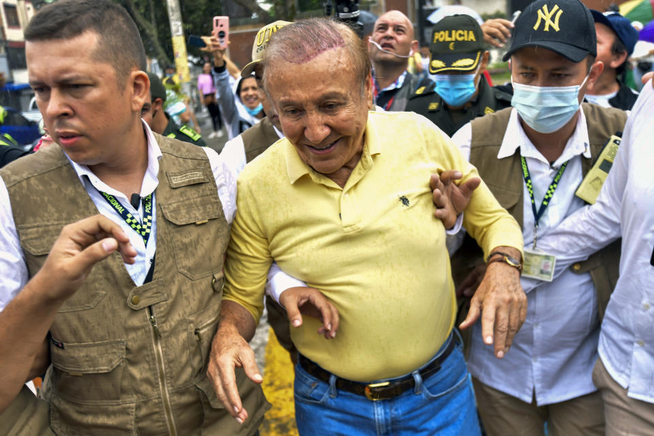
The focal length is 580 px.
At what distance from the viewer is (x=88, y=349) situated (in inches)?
75.0

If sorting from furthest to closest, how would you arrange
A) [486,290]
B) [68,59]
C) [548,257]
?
[548,257] > [486,290] > [68,59]

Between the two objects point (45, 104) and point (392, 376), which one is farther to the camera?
point (392, 376)

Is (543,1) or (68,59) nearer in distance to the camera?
(68,59)

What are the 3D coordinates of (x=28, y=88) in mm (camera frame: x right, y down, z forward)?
(-6445, -2785, 12539)

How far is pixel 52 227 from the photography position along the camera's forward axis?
1.85 m

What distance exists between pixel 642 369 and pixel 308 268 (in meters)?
1.39

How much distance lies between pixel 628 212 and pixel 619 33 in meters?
3.09

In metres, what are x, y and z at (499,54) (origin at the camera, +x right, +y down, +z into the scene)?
(8.05, -7.67, 27.20)

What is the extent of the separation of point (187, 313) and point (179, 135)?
3.29 meters

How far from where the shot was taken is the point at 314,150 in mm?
2119

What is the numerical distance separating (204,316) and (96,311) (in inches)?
14.8

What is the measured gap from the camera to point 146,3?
13.1 meters

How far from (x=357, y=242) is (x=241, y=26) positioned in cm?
714

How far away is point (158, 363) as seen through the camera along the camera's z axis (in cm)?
198

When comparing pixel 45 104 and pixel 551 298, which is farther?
pixel 551 298

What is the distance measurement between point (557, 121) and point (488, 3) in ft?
74.9

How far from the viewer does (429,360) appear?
7.66 ft

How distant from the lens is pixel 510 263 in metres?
2.27

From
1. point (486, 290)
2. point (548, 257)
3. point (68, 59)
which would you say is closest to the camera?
point (68, 59)

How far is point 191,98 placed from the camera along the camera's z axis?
16.7m

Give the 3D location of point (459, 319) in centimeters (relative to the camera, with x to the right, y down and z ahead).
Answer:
(66, 51, 290)

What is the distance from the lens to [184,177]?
6.98 feet
